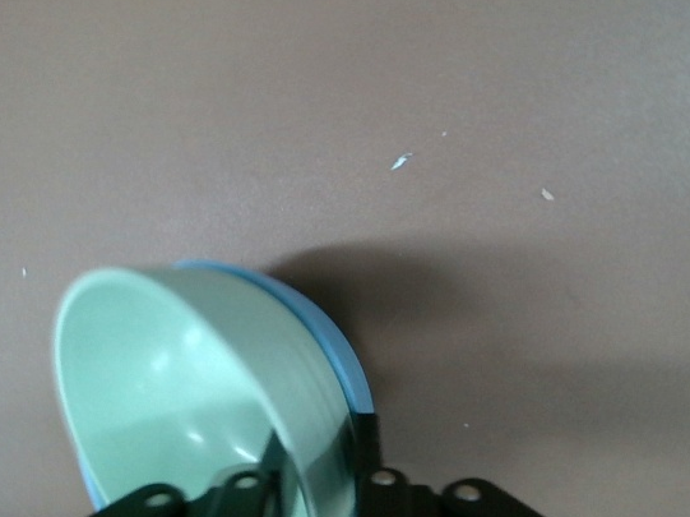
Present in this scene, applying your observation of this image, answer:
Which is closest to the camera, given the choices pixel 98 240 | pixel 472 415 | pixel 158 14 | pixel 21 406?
pixel 472 415

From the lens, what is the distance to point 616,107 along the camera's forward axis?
17.2 cm

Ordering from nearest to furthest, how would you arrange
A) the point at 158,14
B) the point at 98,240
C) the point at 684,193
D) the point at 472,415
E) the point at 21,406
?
1. the point at 684,193
2. the point at 472,415
3. the point at 158,14
4. the point at 98,240
5. the point at 21,406

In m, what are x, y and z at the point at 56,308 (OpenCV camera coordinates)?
(-0.166, 0.029, 0.286)

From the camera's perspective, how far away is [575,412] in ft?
0.620

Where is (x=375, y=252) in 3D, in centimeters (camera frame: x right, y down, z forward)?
(1.3, -0.3, 21.1)

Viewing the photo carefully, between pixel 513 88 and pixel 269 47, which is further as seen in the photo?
pixel 269 47

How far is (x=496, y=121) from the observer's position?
0.614 ft

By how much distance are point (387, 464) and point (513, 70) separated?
172mm

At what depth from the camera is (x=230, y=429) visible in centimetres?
20.7

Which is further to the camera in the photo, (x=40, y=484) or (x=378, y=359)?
(x=40, y=484)

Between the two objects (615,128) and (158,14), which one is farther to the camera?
(158,14)

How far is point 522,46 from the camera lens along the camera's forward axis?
18.1 cm

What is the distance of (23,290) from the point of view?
0.295 meters

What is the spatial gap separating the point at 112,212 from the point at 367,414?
0.183m

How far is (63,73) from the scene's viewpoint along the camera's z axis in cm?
26.4

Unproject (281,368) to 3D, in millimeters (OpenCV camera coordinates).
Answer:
(-18, 30, 137)

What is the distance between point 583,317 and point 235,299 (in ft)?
0.421

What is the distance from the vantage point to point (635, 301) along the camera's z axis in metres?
0.177

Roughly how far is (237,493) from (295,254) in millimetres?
125

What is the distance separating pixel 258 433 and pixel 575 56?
190 millimetres

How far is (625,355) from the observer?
180mm

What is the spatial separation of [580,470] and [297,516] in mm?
114
